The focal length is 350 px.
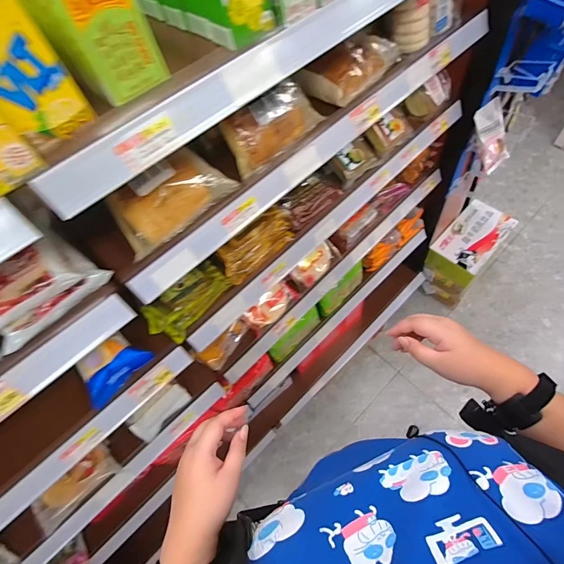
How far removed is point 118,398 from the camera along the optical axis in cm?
60.7

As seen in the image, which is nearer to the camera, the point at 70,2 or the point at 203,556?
the point at 70,2

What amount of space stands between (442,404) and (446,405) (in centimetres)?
1.5

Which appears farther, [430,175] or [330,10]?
[430,175]

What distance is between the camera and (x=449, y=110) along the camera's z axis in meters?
0.885

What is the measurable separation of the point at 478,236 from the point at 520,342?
47.9 centimetres

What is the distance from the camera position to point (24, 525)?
28.69 inches

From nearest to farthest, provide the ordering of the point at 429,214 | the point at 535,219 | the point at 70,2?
the point at 70,2 → the point at 429,214 → the point at 535,219

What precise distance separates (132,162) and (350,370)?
1.247 m

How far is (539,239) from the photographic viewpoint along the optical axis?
1.654 metres

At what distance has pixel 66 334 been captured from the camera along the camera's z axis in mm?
463

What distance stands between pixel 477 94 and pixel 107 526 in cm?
146.5

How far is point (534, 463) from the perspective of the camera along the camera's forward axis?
25.9cm

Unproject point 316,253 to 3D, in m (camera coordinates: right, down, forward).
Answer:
(0.093, -0.073, 0.909)

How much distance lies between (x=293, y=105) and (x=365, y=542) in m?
0.543

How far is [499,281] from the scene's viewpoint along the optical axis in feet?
5.043

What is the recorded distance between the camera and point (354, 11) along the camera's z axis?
481mm

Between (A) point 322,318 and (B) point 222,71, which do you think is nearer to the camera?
(B) point 222,71

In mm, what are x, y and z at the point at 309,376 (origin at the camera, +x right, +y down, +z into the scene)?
(114, 373, 1360)

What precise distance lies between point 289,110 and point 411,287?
3.823ft

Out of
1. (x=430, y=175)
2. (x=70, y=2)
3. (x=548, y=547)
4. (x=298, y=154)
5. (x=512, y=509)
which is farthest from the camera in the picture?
(x=430, y=175)

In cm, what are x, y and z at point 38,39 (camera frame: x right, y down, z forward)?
(-19.4, -19.6, 30.7)

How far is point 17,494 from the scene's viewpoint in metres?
0.583
